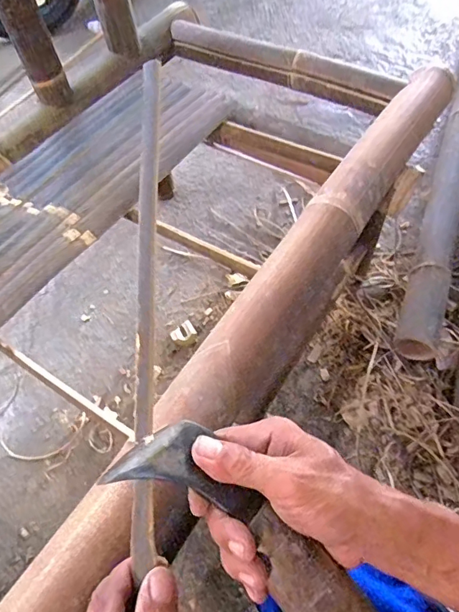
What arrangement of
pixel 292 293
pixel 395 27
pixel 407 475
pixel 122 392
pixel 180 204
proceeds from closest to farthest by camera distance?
pixel 292 293 → pixel 407 475 → pixel 122 392 → pixel 180 204 → pixel 395 27

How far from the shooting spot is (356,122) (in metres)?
1.24

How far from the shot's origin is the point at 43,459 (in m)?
0.82

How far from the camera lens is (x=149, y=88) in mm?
325

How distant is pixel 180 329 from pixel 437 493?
1.728 feet

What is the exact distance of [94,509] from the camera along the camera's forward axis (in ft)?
1.38

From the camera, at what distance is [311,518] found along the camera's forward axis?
0.912 feet

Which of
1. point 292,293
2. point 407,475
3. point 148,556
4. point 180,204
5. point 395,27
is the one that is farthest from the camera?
point 395,27

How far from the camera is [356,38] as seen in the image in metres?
1.48

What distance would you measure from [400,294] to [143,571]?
784 mm

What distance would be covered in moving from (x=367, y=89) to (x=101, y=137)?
43.9cm

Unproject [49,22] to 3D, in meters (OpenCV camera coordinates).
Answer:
(-0.618, -0.972, 1.613)

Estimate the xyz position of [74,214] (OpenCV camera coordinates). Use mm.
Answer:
(-212, -125, 642)

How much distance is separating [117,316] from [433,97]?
0.69 m

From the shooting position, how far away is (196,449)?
291 mm

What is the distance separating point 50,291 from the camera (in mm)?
1022

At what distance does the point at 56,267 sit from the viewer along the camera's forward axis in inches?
23.71

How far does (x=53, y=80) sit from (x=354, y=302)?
64.5 centimetres

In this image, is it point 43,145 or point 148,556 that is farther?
point 43,145

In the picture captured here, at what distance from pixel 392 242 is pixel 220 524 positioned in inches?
34.11

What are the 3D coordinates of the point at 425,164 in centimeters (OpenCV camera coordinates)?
(48.2, -34.7, 115.4)

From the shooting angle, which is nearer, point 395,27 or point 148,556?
point 148,556

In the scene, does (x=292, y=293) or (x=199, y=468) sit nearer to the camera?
(x=199, y=468)
